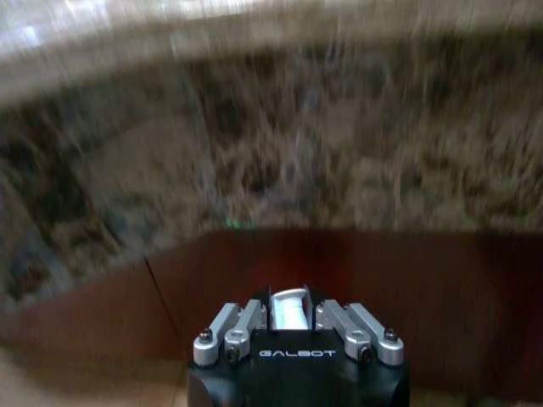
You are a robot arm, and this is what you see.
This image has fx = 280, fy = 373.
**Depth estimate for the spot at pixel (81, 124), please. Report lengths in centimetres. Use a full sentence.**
The spot at pixel (81, 124) is at a depth of 26.1 centimetres.

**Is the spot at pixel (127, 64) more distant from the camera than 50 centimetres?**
No.

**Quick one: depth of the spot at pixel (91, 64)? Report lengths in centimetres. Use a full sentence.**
The spot at pixel (91, 64) is at a depth of 23.2 centimetres.

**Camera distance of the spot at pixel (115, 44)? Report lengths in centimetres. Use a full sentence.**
Seen from the camera, the spot at pixel (115, 44) lies at a depth of 22.7 centimetres.

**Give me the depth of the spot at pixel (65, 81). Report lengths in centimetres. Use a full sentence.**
In this image, the depth of the spot at pixel (65, 81) is roughly 23.4 centimetres.

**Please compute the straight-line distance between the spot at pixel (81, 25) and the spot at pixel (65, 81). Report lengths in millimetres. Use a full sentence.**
Measured point to point, the spot at pixel (81, 25) and the spot at pixel (65, 81) are 39 millimetres apart.

